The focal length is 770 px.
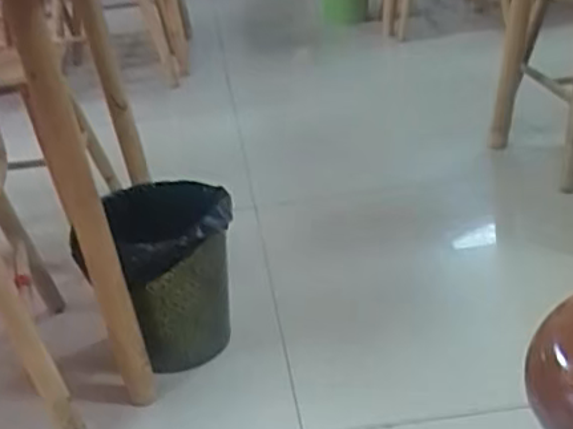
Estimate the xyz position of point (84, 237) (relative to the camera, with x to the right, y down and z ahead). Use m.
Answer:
(-0.293, 0.033, 1.109)

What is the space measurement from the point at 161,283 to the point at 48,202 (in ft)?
2.161

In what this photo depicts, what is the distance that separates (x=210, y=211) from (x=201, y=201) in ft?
0.167

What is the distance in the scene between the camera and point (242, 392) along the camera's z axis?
118.3 centimetres

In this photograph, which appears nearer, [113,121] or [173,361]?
[173,361]

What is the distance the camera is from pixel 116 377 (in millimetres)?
1236

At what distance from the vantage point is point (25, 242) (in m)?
1.348

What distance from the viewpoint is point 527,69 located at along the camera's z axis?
2.109 meters

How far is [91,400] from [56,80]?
1.728 ft

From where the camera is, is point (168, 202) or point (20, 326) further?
point (168, 202)

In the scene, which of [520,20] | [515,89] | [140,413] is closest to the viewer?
[140,413]

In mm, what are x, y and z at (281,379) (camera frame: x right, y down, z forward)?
(-8, 257, 1192)

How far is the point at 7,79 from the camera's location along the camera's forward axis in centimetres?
155.1

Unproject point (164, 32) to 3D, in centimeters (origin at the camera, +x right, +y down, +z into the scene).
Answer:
(-45.9, -68.2, 288.1)

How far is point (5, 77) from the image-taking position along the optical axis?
1.566 meters

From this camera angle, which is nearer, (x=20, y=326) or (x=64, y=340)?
(x=20, y=326)

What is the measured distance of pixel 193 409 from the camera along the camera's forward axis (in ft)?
3.810

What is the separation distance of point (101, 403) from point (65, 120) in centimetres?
45.2

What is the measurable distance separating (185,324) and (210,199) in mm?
206

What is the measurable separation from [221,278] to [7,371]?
0.406 meters

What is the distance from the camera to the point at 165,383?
1228 millimetres

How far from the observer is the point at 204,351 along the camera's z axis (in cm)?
125.4

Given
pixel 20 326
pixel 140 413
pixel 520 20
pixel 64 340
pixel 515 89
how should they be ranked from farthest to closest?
pixel 515 89, pixel 520 20, pixel 64 340, pixel 140 413, pixel 20 326
